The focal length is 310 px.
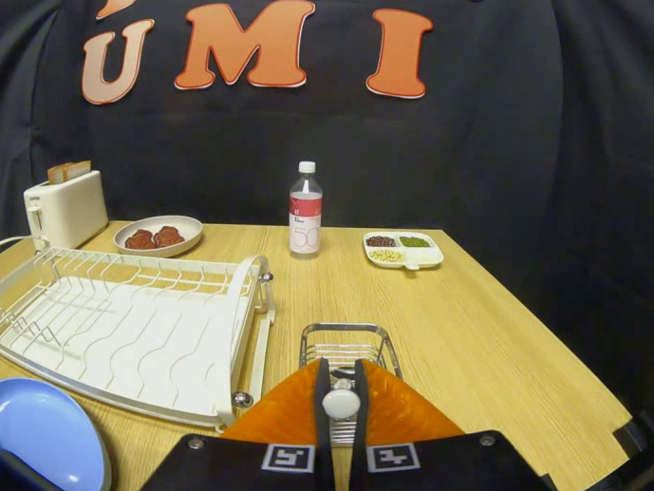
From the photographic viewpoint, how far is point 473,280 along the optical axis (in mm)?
506

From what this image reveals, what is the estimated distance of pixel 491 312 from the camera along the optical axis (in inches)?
15.82

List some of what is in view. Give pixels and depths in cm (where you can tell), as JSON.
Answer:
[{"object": "wire basket", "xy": [349, 345]}, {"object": "small divided tray", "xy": [403, 249], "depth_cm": 56.7}, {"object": "white toaster", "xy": [67, 209]}, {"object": "clear bottle", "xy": [306, 209]}, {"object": "table", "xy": [482, 337], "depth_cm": 34.7}, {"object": "blue plate", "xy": [46, 437]}]

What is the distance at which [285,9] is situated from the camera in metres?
0.53

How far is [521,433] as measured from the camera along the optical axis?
0.19 metres

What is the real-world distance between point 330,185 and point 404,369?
1.805 feet

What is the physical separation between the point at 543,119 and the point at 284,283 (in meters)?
0.81

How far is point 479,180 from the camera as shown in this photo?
73.2 centimetres

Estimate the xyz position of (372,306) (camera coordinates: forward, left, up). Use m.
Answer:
(0.416, -0.062, -0.096)

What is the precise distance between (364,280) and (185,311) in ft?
0.89

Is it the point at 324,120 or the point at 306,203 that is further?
the point at 324,120

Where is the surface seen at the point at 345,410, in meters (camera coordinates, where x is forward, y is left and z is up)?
(0.099, -0.006, -0.070)

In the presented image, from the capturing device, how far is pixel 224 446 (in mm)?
66

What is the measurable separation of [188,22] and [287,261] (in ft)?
2.43

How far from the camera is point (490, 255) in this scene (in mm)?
814

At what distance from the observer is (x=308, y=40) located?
1.893 ft

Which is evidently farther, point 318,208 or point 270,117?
point 270,117

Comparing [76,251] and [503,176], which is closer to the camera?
[76,251]
